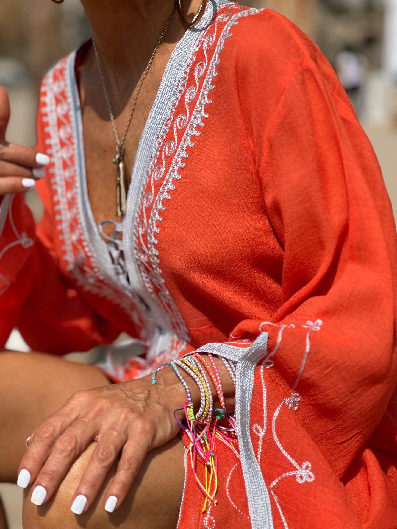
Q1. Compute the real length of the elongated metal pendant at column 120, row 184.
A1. 65 millimetres.

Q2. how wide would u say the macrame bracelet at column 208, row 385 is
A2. 3 millimetres.

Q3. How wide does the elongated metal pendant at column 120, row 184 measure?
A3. 9 millimetres.

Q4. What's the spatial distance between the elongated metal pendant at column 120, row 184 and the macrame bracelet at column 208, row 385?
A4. 248 millimetres.

